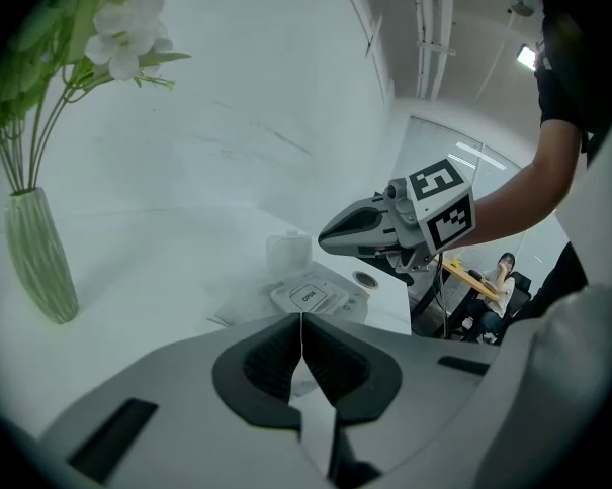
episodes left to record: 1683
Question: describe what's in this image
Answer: A gripper camera looks over a white table with a flower vase on the left and a small pale device marked OPEN in the middle, while someone's arm holds a second gripper with black-and-white markers and another person sits in the background.

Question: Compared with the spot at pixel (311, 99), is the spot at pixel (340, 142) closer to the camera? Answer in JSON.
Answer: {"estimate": false}

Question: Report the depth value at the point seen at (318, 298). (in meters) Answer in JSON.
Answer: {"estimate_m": 0.179}

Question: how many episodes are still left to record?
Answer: There are 1683 episodes left to record.

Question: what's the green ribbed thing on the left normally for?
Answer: holding flowers

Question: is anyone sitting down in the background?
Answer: Yes, a person is sitting in a chair over on the right.

